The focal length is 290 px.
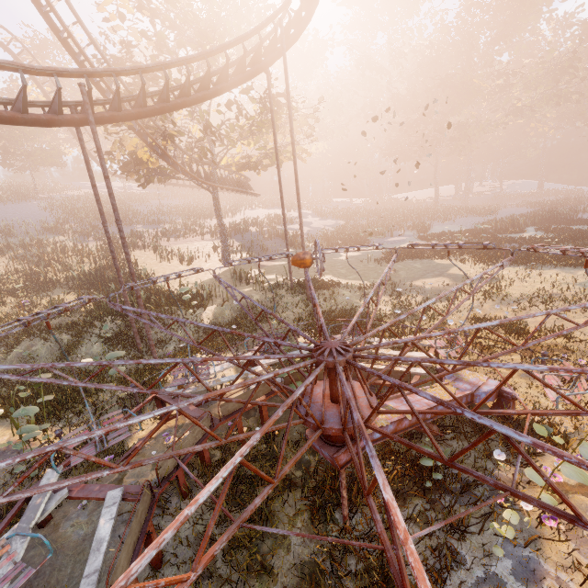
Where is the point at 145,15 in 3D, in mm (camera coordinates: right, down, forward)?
(-8674, -16301, 17188)

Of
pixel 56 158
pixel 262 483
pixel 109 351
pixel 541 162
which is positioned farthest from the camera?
pixel 541 162

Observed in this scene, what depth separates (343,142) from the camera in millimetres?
61219

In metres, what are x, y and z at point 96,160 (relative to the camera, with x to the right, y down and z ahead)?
(-25.27, -17.06, 37.53)

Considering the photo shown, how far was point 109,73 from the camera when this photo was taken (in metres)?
9.00

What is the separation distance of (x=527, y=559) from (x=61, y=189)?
74.4 m

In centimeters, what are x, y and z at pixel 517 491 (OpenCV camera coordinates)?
(172, 153, 227)

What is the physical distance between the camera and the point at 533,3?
4519 cm

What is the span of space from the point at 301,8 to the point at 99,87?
448 inches

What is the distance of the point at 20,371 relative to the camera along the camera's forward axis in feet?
41.4

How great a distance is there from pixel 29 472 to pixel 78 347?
1246cm

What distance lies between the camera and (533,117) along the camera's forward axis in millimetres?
53688

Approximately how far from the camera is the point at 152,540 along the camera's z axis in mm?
4781

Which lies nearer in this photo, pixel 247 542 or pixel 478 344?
pixel 247 542

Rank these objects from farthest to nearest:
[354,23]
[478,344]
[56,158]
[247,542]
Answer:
[354,23], [56,158], [478,344], [247,542]

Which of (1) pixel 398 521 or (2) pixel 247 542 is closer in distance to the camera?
(1) pixel 398 521

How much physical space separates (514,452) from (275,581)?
16.6 feet

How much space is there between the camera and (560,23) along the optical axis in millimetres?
56781

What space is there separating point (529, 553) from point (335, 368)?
4115 mm

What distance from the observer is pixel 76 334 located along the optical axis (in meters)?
13.6

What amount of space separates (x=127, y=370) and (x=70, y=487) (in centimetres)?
701

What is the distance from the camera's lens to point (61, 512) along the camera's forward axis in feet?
20.0
